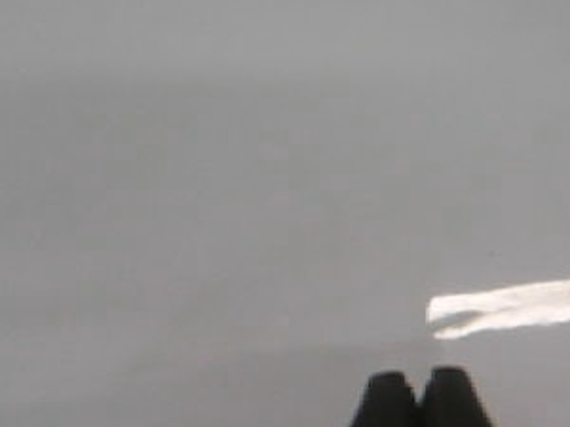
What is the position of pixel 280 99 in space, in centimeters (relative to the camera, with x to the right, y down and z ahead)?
(-0.1, -1.9, 16.0)

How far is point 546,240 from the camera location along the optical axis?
0.157m

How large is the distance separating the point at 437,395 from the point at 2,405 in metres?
0.091

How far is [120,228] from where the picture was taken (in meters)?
0.165

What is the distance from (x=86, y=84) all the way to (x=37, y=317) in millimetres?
40

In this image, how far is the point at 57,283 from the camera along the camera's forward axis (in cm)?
16.6

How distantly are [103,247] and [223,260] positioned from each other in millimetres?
20

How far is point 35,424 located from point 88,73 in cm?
6.0

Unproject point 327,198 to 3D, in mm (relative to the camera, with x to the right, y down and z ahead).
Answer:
(7, -3, 160)

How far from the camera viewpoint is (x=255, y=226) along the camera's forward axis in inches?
6.39

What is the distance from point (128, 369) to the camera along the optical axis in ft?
0.544

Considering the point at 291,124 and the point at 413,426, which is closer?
the point at 413,426

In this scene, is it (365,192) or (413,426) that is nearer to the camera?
(413,426)

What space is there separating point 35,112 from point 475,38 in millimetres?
75

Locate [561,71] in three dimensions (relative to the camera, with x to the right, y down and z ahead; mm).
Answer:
(47, -24, 154)

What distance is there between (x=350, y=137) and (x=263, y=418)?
0.051m

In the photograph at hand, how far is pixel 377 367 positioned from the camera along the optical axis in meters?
0.162

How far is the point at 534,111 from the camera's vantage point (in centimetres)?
15.5

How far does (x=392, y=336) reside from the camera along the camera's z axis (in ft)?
0.529

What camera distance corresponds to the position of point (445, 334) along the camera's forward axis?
0.160 m

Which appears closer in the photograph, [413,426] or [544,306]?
[413,426]
